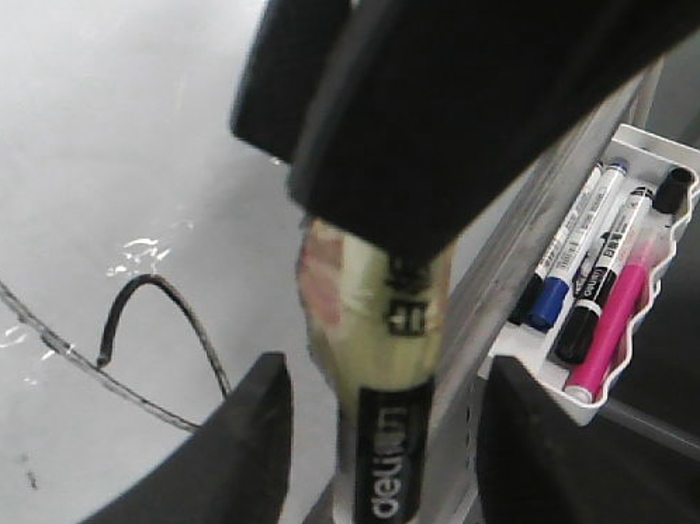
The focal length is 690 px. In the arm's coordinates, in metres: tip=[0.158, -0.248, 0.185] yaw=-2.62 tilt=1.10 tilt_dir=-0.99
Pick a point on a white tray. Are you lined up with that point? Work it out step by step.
White tray: pixel (585, 409)
Spot straight below the gripper: (384, 403)
Gap right in the picture ≈ 0.084 m
Gap up in the picture ≈ 0.110 m
Picture right, in the arm's axes = (cos(yaw), sin(yaw)) = (cos(-2.62), sin(-2.62)) = (-0.867, -0.498)
Picture up, in the arm's axes = (-sin(yaw), cos(yaw)) = (0.498, -0.867)
Move = gap right * picture right + gap up * picture up = 0.084 * (-0.867, -0.498) + 0.110 * (0.498, -0.867) = (-0.018, -0.137) m
Target = tip + move = (0.158, -0.248) + (-0.018, -0.137) = (0.140, -0.385) m
Length of the move = sqrt((-0.018)^2 + (-0.137)^2) = 0.138 m
Lined up (within 0.02 m)? 0.138 >= 0.02, so no
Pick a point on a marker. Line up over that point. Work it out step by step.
Marker: pixel (387, 431)
Spot straight below the gripper: (384, 403)
Gap right in the picture ≈ 0.002 m
Gap up in the picture ≈ -0.011 m
Picture right, in the arm's axes = (cos(yaw), sin(yaw)) = (cos(-2.62), sin(-2.62)) = (-0.867, -0.498)
Picture up, in the arm's axes = (-sin(yaw), cos(yaw)) = (0.498, -0.867)
Move = gap right * picture right + gap up * picture up = 0.002 * (-0.867, -0.498) + (-0.011) * (0.498, -0.867) = (-0.007, 0.009) m
Target = tip + move = (0.158, -0.248) + (-0.007, 0.009) = (0.151, -0.239) m
Length of the move = sqrt((-0.007)^2 + 0.009^2) = 0.011 m
Lined up to begin with (within 0.02 m)? 0.011 < 0.02, so yes
